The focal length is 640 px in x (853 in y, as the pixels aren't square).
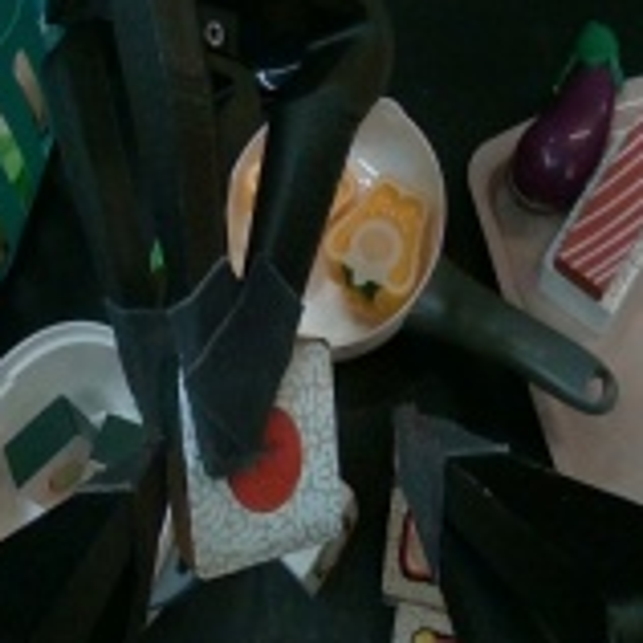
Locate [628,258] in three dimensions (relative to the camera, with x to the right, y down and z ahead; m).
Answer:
(0.158, -0.024, 0.343)

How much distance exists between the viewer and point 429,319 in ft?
1.106

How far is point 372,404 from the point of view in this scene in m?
0.358

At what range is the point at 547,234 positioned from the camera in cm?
37.4

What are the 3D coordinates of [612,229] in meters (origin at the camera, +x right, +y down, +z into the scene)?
(0.152, -0.036, 0.347)

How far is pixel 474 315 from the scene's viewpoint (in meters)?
0.329

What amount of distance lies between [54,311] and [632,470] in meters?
0.331

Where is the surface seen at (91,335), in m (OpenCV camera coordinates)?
(-0.122, 0.006, 0.329)

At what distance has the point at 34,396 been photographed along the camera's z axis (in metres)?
0.336

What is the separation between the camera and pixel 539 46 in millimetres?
423

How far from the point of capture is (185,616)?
1.084ft

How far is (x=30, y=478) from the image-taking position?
319 mm

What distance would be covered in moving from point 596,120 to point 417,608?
219 millimetres

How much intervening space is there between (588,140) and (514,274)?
6.5 cm

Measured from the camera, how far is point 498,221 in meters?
0.382

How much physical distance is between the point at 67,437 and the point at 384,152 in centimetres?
21.2

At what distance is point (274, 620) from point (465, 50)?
293 millimetres

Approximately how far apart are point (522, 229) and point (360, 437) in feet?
0.429
